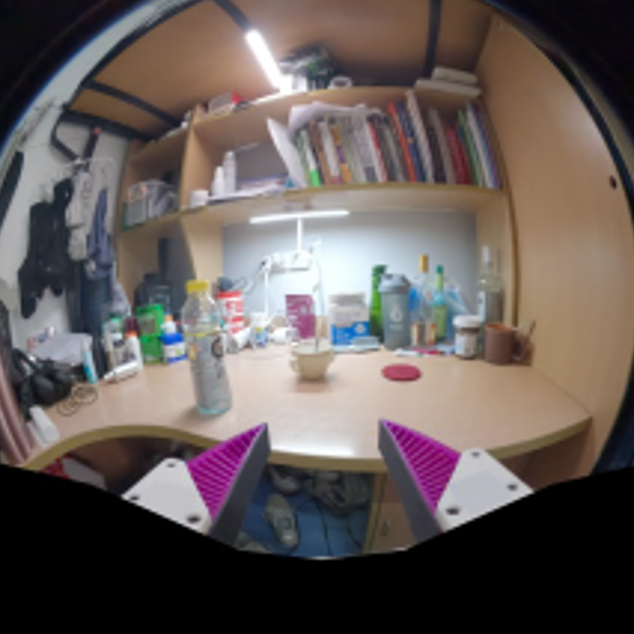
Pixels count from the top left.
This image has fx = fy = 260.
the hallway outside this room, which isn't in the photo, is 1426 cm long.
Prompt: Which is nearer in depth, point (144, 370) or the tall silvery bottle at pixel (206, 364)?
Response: the tall silvery bottle at pixel (206, 364)

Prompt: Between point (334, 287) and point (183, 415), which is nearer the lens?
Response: point (183, 415)

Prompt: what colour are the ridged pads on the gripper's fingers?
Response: they're a bright purple-magenta.

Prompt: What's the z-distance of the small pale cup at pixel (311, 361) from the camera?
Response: 552 mm

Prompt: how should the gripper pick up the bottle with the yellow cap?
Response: gently around its middle, kept upright

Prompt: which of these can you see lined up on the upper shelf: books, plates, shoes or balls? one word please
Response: books

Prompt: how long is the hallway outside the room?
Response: the hallway is 1426 cm long.

